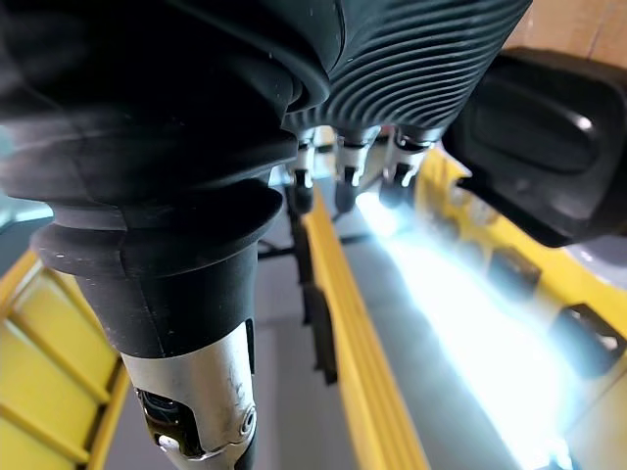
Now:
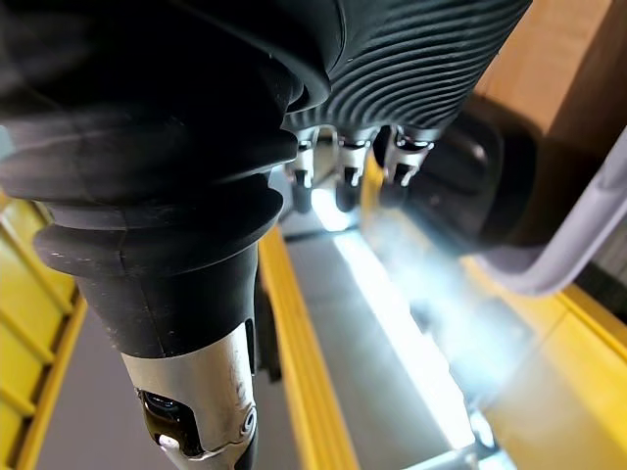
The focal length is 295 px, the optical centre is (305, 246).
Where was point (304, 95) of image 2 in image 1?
on the gripper
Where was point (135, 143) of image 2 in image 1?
on the gripper
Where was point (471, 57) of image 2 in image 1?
on the gripper
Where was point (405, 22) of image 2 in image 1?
on the gripper
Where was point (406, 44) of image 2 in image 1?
on the gripper
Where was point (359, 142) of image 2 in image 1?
on the gripper
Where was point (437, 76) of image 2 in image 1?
on the gripper
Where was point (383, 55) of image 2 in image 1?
on the gripper
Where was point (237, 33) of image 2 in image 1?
on the gripper
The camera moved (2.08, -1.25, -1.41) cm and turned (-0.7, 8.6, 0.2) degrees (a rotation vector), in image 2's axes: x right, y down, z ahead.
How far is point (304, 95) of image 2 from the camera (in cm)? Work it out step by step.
Same point in image 1: it moves with the camera, so can't triangulate
Estimated depth ≈ 7.0 cm
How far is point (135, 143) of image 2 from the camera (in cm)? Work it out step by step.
Same point in image 1: it moves with the camera, so can't triangulate
Estimated depth ≈ 4.5 cm
